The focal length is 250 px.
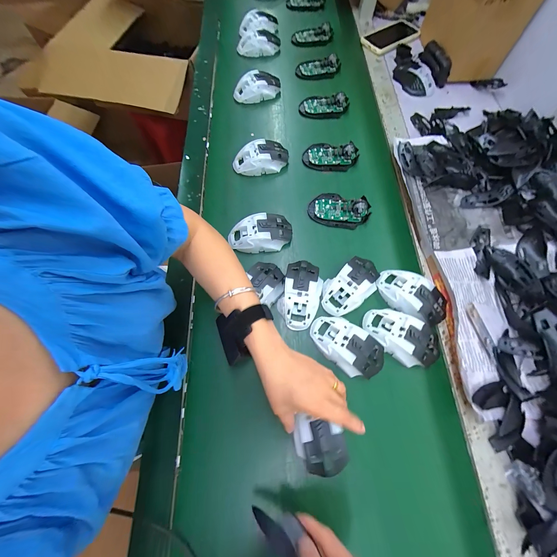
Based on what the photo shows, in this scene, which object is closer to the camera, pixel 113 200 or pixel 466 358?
pixel 113 200

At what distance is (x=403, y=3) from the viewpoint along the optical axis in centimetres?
73.3

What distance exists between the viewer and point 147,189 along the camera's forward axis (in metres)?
0.239

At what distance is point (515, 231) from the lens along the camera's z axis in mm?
434

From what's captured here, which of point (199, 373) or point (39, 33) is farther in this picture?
point (39, 33)

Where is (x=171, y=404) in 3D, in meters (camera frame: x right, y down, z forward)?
(-0.162, 0.191, 0.370)

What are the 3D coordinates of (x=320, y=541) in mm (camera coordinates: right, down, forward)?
(44, 275, 256)

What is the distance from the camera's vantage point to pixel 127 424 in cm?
22.9

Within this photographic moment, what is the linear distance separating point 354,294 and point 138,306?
0.299m

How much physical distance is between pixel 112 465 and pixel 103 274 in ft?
0.542

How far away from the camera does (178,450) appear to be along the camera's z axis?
1.137 feet

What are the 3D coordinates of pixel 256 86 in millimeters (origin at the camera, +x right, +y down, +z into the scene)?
(-52, -456, 582)

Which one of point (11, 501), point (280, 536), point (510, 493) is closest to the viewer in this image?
point (11, 501)

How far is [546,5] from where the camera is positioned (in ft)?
1.605

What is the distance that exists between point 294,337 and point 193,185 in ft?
1.221

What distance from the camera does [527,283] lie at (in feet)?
1.275

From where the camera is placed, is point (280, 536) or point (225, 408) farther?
point (225, 408)

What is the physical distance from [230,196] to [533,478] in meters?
0.685

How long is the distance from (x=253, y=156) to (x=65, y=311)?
0.435 m

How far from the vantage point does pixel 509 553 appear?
0.300 m

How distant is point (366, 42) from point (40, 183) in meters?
0.915

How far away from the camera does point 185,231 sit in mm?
293

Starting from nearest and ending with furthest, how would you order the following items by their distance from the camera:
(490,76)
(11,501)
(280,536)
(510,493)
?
1. (11,501)
2. (280,536)
3. (510,493)
4. (490,76)
